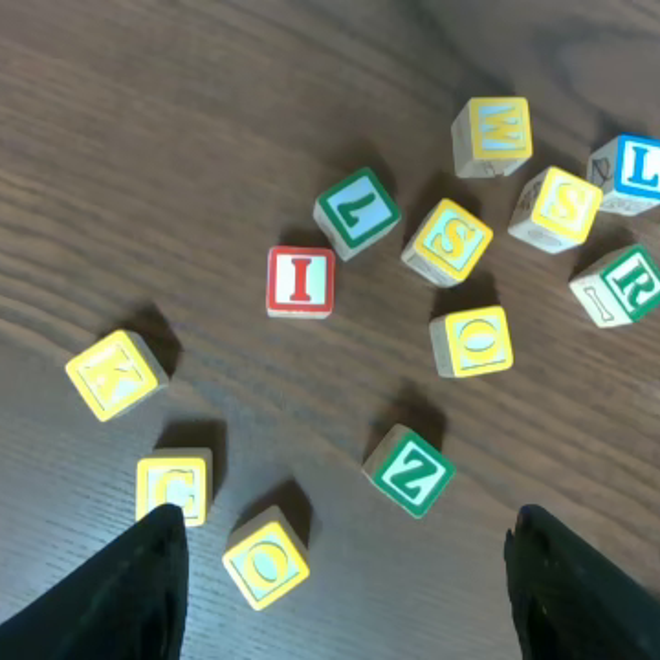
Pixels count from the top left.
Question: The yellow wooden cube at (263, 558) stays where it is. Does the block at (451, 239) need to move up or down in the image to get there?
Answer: down

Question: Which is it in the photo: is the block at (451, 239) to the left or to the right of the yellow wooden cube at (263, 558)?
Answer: right

